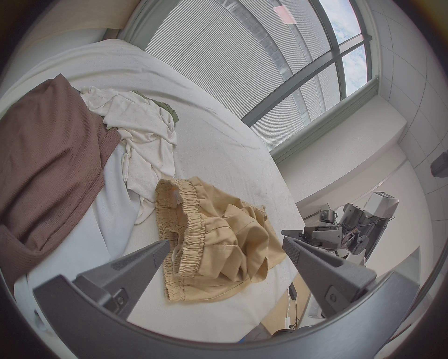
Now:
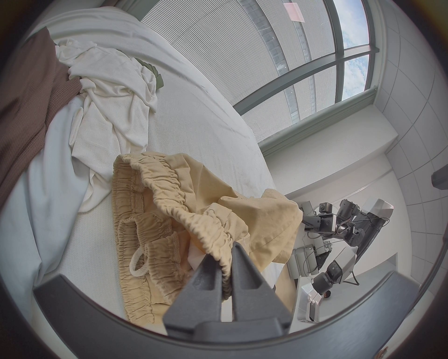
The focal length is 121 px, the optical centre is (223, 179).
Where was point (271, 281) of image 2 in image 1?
[284, 282]
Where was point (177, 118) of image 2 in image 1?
[193, 146]
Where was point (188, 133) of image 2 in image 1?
[203, 158]
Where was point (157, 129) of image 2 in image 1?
[179, 159]
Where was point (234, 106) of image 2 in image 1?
[244, 118]
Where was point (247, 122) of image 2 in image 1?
[257, 132]
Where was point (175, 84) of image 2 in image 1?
[186, 114]
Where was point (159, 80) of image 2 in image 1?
[174, 116]
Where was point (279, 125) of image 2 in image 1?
[288, 131]
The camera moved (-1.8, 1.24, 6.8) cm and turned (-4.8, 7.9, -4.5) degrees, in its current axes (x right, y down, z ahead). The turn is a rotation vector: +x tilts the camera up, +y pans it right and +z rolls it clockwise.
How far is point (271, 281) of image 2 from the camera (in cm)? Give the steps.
Match in image 1: (284, 282)
Lens distortion: too large to triangulate
Estimated depth ≈ 33.1 cm
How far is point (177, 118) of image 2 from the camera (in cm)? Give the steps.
Match in image 1: (193, 146)
Lens distortion: too large to triangulate
Estimated depth ≈ 27.9 cm
